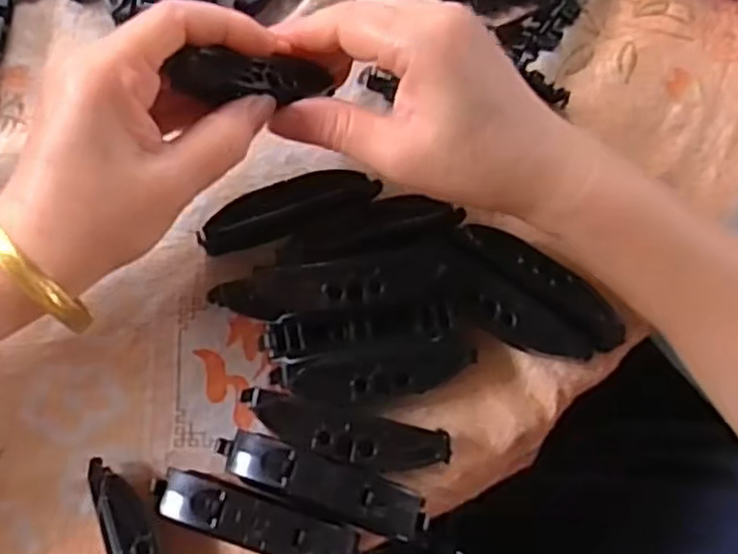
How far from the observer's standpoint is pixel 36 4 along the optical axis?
1.090 feet

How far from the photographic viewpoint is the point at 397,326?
0.988 ft

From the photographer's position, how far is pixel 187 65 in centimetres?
24.5

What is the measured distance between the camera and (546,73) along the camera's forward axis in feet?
1.165

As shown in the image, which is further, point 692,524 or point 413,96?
point 692,524

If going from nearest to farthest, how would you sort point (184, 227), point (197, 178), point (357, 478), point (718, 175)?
point (197, 178)
point (357, 478)
point (184, 227)
point (718, 175)

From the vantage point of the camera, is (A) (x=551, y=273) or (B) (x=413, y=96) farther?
(A) (x=551, y=273)

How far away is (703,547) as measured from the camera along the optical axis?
382mm

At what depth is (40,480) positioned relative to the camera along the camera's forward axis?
28.1cm

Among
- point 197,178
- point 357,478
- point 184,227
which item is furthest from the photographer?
point 184,227

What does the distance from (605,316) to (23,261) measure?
0.226m

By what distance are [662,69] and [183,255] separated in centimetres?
25.2

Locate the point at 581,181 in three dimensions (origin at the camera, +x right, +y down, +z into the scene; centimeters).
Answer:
(7.6, -3.7, 27.3)

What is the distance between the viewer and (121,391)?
0.294m

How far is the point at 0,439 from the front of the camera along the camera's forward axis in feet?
0.927

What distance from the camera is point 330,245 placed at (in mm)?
306

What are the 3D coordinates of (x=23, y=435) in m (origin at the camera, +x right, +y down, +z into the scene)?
(-0.135, 0.060, 0.282)

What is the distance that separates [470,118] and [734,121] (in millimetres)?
173

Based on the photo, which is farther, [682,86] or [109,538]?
[682,86]

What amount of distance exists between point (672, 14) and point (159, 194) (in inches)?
11.32

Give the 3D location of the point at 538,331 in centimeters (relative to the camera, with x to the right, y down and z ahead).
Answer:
(6.6, 1.9, 31.2)

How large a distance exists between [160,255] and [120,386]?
5.6 centimetres

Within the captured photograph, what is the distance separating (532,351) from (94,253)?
18.4 centimetres
